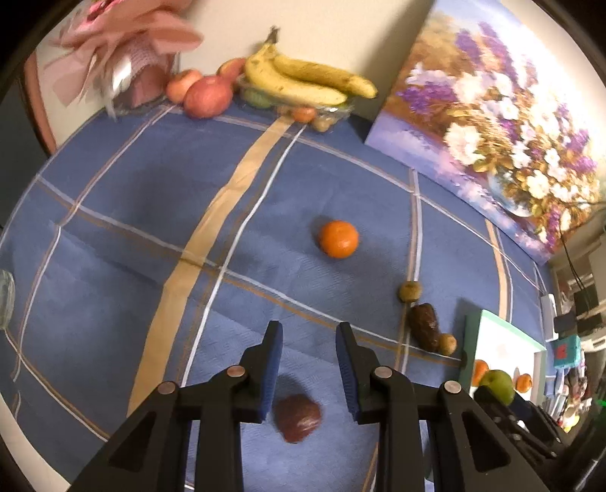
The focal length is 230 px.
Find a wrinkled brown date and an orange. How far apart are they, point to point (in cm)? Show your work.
Wrinkled brown date: pixel (297, 416), depth ~ 15.1 cm
Orange: pixel (337, 236), depth ~ 21.8 cm
Gap across the image ~ 14.7 cm
Depth gap = 21.8 - 15.1 = 6.7 cm
Total distance = sqrt(gap across the image**2 + depth gap**2) = sqrt(14.7**2 + 6.7**2) = 16.2 cm
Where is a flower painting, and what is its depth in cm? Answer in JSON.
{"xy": [476, 113], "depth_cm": 23.2}
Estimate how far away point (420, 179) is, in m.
0.340
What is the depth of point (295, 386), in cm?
18.0
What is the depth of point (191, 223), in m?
0.212
